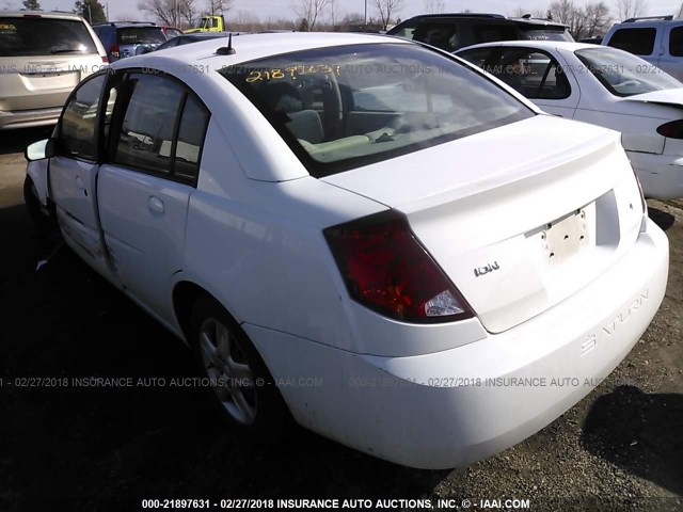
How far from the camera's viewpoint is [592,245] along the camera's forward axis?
2053 millimetres

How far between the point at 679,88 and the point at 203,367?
196 inches

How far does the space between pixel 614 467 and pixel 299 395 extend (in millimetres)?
1272

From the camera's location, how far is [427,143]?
2148 mm

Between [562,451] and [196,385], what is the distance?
168 cm

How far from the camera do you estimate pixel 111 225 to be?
2852mm

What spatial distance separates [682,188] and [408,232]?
3.59 metres

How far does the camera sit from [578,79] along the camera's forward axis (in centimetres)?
497

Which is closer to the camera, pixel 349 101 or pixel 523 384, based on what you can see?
pixel 523 384

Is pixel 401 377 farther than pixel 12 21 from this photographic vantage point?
No

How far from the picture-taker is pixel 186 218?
2.20 meters

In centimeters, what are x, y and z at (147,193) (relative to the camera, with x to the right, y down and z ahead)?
(-84, -27, 246)

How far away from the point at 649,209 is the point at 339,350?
14.2 ft

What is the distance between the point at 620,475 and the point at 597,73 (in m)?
3.92

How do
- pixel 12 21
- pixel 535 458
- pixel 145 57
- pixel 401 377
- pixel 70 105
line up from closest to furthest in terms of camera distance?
pixel 401 377
pixel 535 458
pixel 145 57
pixel 70 105
pixel 12 21

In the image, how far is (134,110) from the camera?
2.76m

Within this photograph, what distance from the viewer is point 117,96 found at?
2.86 m

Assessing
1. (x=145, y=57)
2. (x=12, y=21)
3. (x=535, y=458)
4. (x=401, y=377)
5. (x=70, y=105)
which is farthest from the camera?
(x=12, y=21)

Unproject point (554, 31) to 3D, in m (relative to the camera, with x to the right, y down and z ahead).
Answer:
(3.15, -3.32, 8.39)

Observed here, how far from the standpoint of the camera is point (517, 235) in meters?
1.75

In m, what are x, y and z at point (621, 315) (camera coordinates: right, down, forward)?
(0.98, 0.21, 1.99)

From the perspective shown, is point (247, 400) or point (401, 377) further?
point (247, 400)

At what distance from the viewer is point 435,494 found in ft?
6.89
